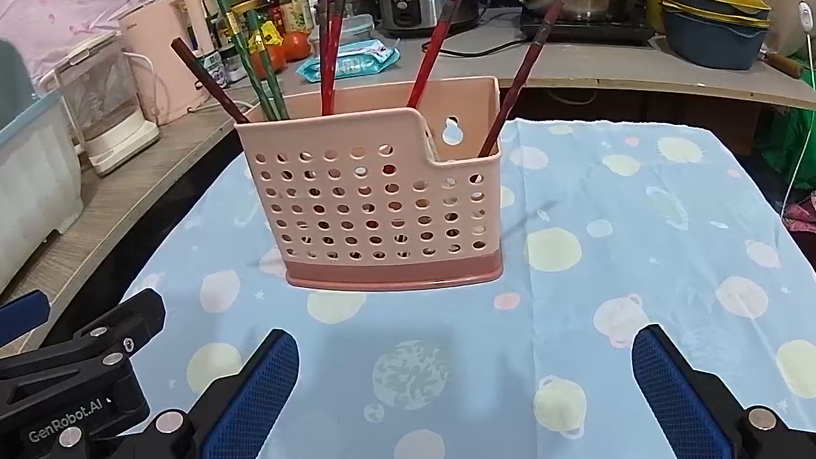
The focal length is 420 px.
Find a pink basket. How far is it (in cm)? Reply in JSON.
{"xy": [361, 210], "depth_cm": 28.3}
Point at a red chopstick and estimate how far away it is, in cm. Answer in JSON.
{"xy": [558, 5], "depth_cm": 26.5}
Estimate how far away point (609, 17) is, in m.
0.75
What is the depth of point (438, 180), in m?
0.27
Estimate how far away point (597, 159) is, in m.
0.45
